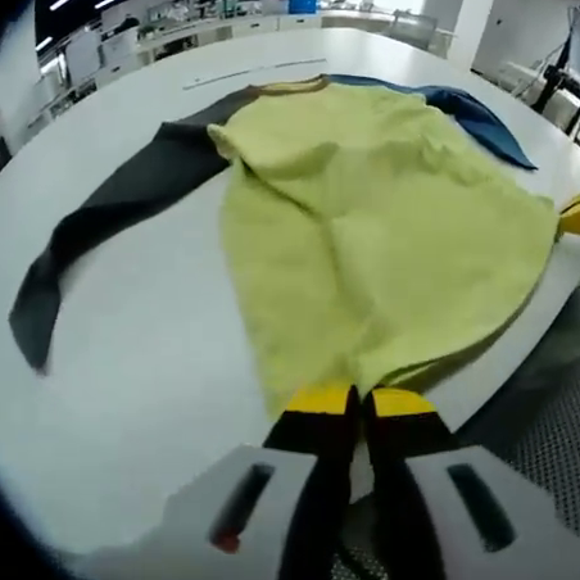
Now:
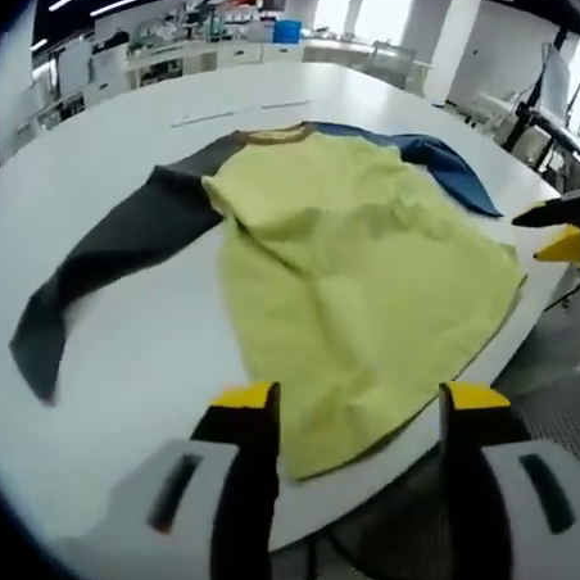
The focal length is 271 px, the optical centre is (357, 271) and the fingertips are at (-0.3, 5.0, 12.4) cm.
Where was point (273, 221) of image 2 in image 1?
[283, 159]
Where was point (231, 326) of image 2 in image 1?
[230, 274]
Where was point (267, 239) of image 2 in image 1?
[275, 178]
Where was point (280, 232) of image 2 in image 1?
[290, 171]
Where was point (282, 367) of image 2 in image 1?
[287, 320]
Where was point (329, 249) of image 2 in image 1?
[345, 187]
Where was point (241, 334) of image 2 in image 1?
[241, 282]
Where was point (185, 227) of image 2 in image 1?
[190, 175]
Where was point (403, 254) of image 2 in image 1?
[429, 196]
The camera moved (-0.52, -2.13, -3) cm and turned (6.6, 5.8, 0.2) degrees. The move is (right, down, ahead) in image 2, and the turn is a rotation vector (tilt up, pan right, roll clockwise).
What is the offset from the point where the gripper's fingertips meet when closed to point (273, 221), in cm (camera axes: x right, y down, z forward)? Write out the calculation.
In image 1: (283, 159)
Lens distortion: too large to triangulate
Estimated depth: about 22.8 cm
Right of the camera: about -7.3 cm
Down from the camera: about -4.4 cm
Offset = (right, down, depth) - fingertips = (-7.3, -4.4, 22.8) - (-0.3, 5.0, 12.4) = (-7.0, -9.4, 10.4) cm
Is that point where the fingertips would close? no
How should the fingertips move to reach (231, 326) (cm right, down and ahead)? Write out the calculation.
In image 1: (230, 274)
Lens distortion: noticeable, but triangulation still works here
With the camera's turn undone = (230, 274) rotated by (-6.6, -5.8, -0.2) degrees = (194, 307)
Parallax in x = 194 - 231 = -37 px
Pixels from centre = 194 - 357 = -163 px
Depth = (focal length * move right - pixels from centre * move ahead) / parallax = (271 * (-0.52) - (-163) * (-3)) / (-37) = (-140.92 - 489) / (-37) = -629.92 / (-37) = 17.0 cm
Right of the camera: about -8.7 cm
Down from the camera: about 3.8 cm
Offset = (right, down, depth) - fingertips = (-8.7, 3.8, 17.0) - (-0.3, 5.0, 12.4) = (-8.4, -1.2, 4.6) cm
Is that point where the fingertips would close? no
